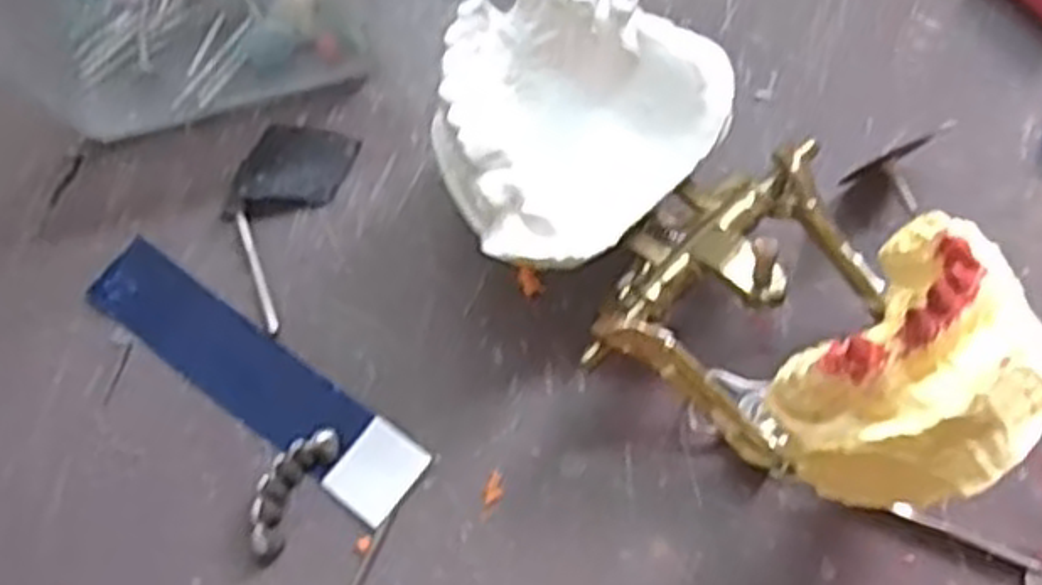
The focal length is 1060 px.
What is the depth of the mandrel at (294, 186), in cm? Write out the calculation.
Endpoints: (352, 137), (266, 331)
True size ≈ 5.7 cm
Size in pixels = √((352 - 266)² + (331 - 137)²) = 212 px
Distance from the camera = focal length · true size / size in pixels = 1060 · 5.7 / 212 = 28.5 cm
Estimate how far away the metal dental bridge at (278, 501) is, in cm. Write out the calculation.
Endpoints: (332, 429), (253, 561)
True size ≈ 3.7 cm
Size in pixels = √((332 - 253)² + (561 - 429)²) = 154 px
Distance from the camera = focal length · true size / size in pixels = 1060 · 3.7 / 154 = 25.5 cm
